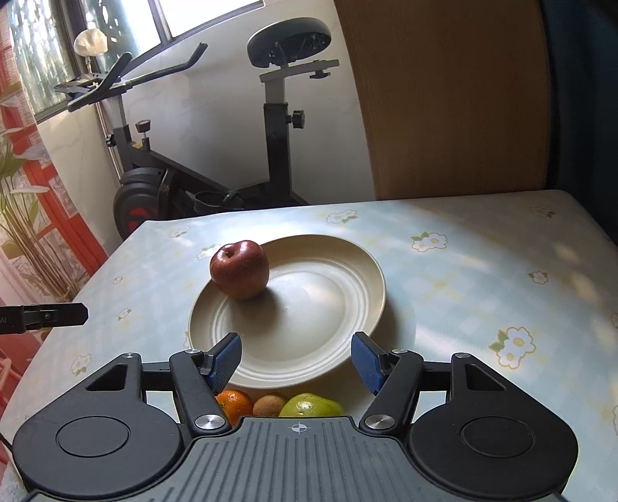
How far do you reckon the flower-print desk near (483, 278) is from the cream plate near (332, 270)? approximately 0.163 metres
Check whether the distance from the camera to the flower-print desk near (483, 278) exceeds 0.6 metres. no
So how far away from us is the exercise bike near (162, 185) in this picture? approximately 0.880 metres
